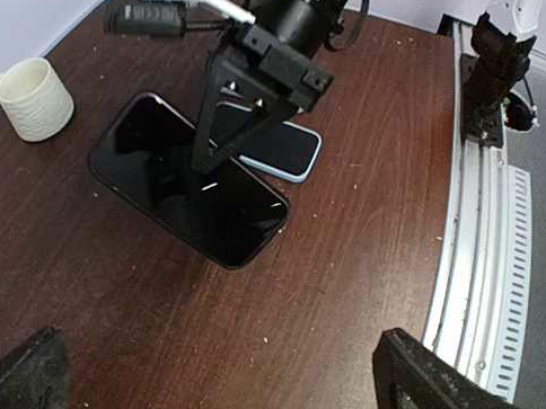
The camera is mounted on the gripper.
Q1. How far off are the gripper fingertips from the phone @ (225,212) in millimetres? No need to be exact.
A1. 196 millimetres

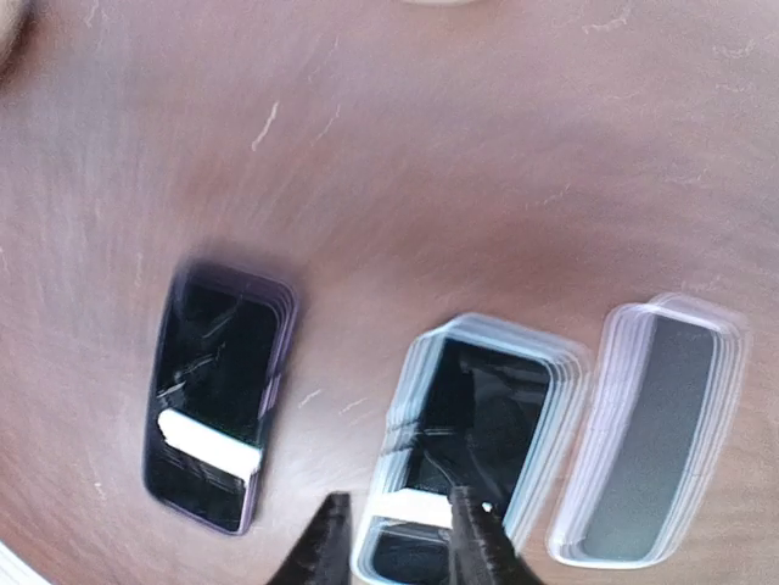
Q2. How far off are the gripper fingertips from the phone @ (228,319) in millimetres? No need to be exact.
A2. 163 millimetres

